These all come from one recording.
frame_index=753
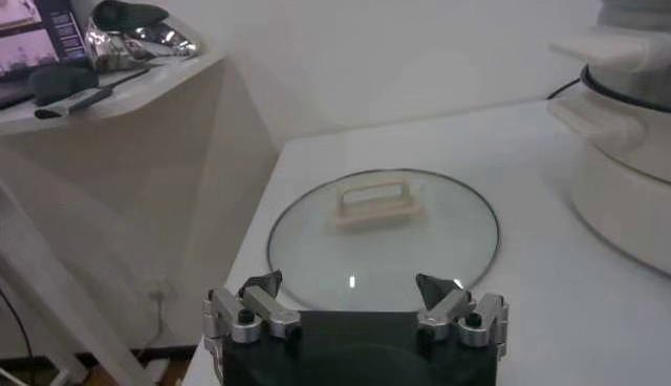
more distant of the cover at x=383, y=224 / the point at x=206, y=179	the point at x=206, y=179
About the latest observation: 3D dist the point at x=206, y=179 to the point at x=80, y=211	372 mm
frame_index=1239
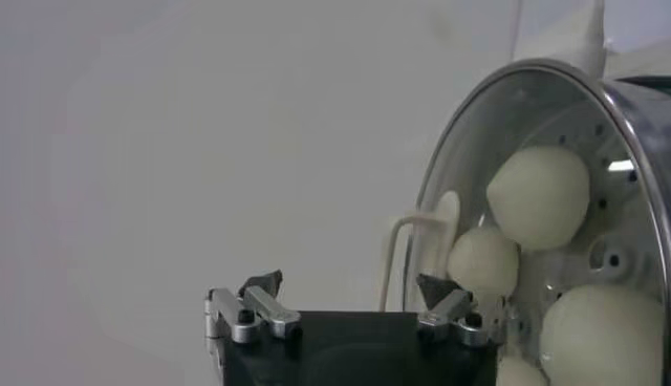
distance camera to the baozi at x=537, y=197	246 mm
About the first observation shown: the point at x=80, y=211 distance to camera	890 mm
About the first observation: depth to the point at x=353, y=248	413 mm
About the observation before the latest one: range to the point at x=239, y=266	421 mm
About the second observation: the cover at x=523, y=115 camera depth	279 mm
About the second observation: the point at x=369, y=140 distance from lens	633 mm
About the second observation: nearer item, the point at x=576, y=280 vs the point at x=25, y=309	the point at x=576, y=280
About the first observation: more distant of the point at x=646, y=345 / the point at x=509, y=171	the point at x=509, y=171
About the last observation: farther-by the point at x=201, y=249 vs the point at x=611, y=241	406 mm
